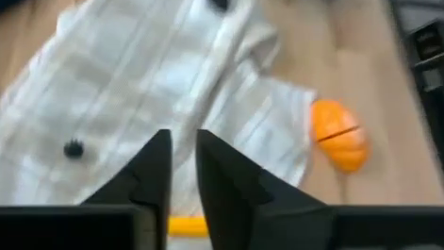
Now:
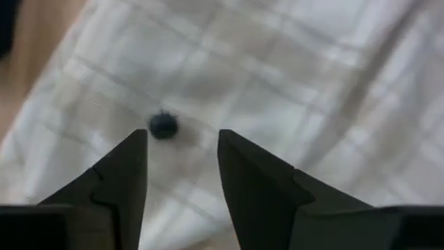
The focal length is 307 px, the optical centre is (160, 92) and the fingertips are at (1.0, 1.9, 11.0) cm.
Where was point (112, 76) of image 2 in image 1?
[40, 118]
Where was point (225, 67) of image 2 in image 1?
[115, 113]
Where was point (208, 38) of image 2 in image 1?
[104, 94]
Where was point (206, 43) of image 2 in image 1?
[103, 98]
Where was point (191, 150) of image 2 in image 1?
[92, 166]
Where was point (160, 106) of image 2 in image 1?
[72, 137]
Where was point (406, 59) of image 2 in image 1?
[220, 108]
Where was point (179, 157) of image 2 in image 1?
[84, 171]
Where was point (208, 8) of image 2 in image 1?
[104, 76]
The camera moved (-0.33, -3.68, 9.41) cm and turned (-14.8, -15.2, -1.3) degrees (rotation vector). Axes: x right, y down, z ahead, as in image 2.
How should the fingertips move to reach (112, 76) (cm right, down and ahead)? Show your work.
Same point in image 1: (40, 118)
Lens distortion: small
Corrected for the turn = (40, 118) rotated by (14.8, 15.2, 1.3) degrees = (127, 37)
Shift in y = 37 - 76 = -39 px
Pixels from centre = 37 - 92 = -55 px
Depth = (focal length × move down - pixels from centre × move ahead) / shift = (307 × (-3.68) - (-55) × 9.41) / (-39) = (-1129.76 - (-517.55)) / (-39) = -612.21 / (-39) = 15.7 cm
Right of the camera = (x - centre x) × depth / focal length = (112 - 160) × 15.7 / 307 = -2.5 cm
Down from the camera = (y - centre y) × depth / focal length = (76 - 92) × 15.7 / 307 = -0.8 cm
Offset = (right, down, depth) - fingertips = (-2.5, -0.8, 15.7) - (1.0, 1.9, 11.0) = (-3.5, -2.7, 4.7) cm
If I closed now, would that point be between the fingertips? no
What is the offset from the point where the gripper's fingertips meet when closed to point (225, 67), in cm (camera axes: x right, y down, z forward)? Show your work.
Same point in image 1: (115, 113)
Lens distortion: small
Corrected for the turn = (115, 113) rotated by (14.8, 15.2, 1.3) degrees = (198, 32)
Shift in y = 32 - 67 = -35 px
Pixels from centre = 32 - 92 = -60 px
Depth = (focal length × move down - pixels from centre × move ahead) / shift = (307 × (-3.68) - (-60) × 9.41) / (-35) = (-1129.76 - (-564.6)) / (-35) = -565.16 / (-35) = 16.1 cm
Right of the camera = (x - centre x) × depth / focal length = (225 - 160) × 16.1 / 307 = 3.4 cm
Down from the camera = (y - centre y) × depth / focal length = (67 - 92) × 16.1 / 307 = -1.3 cm
Offset = (right, down, depth) - fingertips = (3.4, -1.3, 16.1) - (1.0, 1.9, 11.0) = (2.4, -3.2, 5.1) cm
If I closed now, would that point be between the fingertips? no
